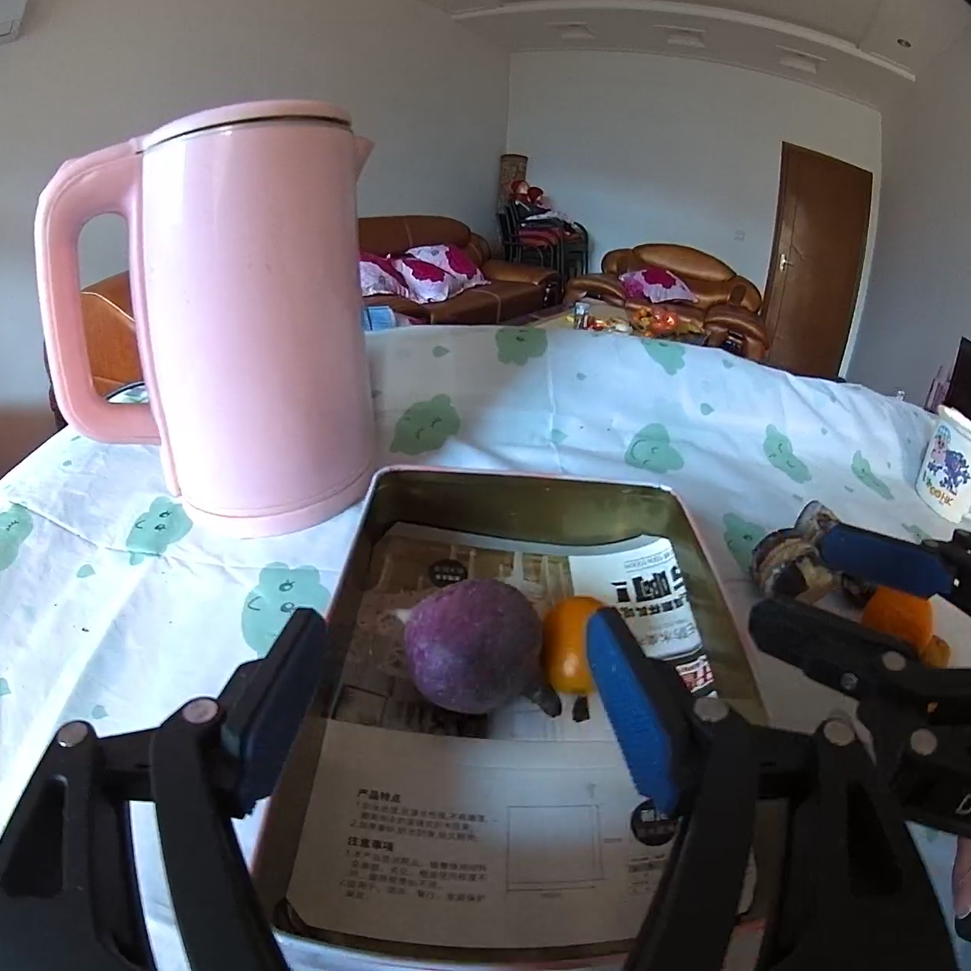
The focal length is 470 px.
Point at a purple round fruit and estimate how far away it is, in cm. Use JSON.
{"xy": [471, 644], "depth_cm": 14.5}
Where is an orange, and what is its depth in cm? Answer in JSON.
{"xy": [568, 641], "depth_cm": 16.0}
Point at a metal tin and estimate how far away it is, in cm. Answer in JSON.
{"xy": [529, 491], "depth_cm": 23.0}
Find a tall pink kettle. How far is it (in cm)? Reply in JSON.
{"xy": [252, 313], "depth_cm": 19.9}
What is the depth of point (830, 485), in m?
0.322
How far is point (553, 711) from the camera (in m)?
0.167
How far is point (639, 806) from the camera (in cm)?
13.3
